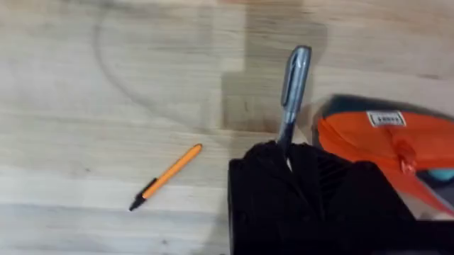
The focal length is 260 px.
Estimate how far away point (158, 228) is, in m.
0.398
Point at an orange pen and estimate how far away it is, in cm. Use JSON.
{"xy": [157, 183], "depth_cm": 35.6}
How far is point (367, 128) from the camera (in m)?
0.278
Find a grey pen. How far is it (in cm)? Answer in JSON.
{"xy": [299, 63], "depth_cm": 18.4}
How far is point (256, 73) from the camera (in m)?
0.307
